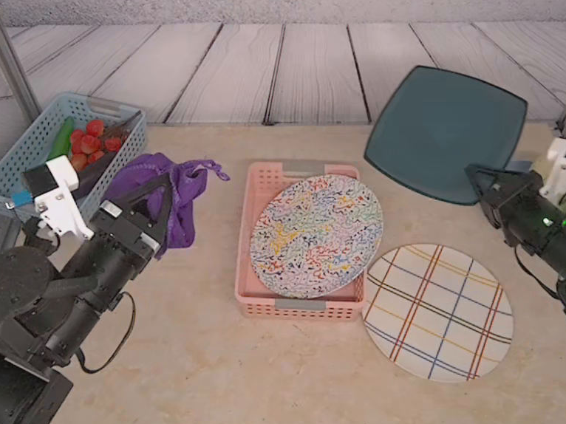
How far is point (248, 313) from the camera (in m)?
0.929
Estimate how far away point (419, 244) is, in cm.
102.2
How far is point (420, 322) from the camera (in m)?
0.934
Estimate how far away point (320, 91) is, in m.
1.204
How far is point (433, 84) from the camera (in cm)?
82.1
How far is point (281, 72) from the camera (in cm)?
116.4
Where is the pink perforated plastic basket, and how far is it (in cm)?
(256, 294), 96.9 cm
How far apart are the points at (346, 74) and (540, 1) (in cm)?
38.7
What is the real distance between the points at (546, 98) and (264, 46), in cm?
63.5
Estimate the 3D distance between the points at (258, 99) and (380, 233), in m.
0.441
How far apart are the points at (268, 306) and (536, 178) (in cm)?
45.5
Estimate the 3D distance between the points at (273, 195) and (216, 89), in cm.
27.9
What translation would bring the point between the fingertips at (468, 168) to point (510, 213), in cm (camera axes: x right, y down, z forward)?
1.9, 5.2, -8.8
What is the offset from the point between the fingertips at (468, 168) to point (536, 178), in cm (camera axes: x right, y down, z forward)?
4.2, 1.1, -10.4
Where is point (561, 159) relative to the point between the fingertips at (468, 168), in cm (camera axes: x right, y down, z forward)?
9.0, -1.2, -6.8
